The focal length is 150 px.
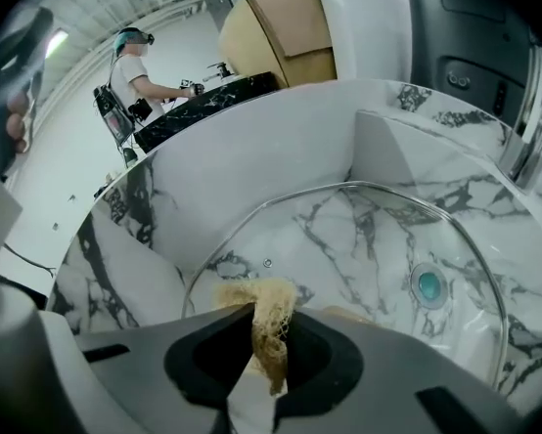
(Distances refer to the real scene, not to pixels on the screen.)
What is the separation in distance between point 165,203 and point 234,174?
7.6 cm

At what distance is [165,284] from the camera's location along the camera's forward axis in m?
0.144

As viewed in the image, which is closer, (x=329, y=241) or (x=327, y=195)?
(x=329, y=241)

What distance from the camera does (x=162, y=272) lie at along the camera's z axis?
152mm

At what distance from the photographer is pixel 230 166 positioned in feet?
0.465

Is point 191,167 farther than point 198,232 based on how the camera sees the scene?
No

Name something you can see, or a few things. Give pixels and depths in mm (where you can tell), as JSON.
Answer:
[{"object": "marble sink", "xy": [246, 181], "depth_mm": 160}, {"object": "tap", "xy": [529, 97]}, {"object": "glass pot lid", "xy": [372, 238]}]

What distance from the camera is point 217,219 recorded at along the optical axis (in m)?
0.171

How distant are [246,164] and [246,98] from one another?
48.3 cm

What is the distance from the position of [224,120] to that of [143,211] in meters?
0.117

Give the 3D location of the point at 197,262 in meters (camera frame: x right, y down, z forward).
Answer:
(-0.107, 0.065, 0.194)

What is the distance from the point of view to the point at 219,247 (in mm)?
202

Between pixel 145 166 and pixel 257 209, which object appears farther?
pixel 257 209

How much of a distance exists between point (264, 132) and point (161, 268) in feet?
0.648

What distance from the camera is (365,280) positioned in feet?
0.481

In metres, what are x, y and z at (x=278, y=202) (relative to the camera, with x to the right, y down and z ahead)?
(0.010, -0.020, 0.204)

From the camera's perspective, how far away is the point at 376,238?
178mm

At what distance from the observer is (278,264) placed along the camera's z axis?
185 millimetres
